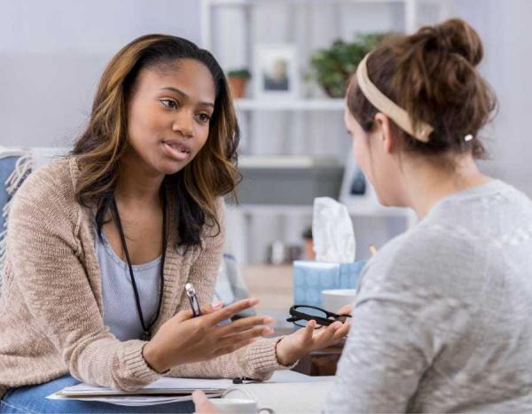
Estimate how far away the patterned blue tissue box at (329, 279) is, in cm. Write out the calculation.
Edge pixels: (292, 282), (357, 283)
Actual span ≈ 11.8 cm
Apparent span = √((357 − 292)² + (283 − 282)²) = 65 px
Focal length ≈ 1550 px
Distance = focal length × actual span / apparent span = 1550 × 11.8 / 65 = 281.4 cm
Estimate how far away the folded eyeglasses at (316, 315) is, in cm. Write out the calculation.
Edge pixels: (289, 315), (351, 316)
Actual span ≈ 10.1 cm
Apparent span = √((351 − 289)² + (316 − 315)²) = 62 px
Distance = focal length × actual span / apparent span = 1550 × 10.1 / 62 = 252.5 cm
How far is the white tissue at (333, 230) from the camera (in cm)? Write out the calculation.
Edge pixels: (330, 197), (330, 262)
Actual span ≈ 12.1 cm
Apparent span = 262 − 197 = 65 px
Distance = focal length × actual span / apparent span = 1550 × 12.1 / 65 = 288.5 cm
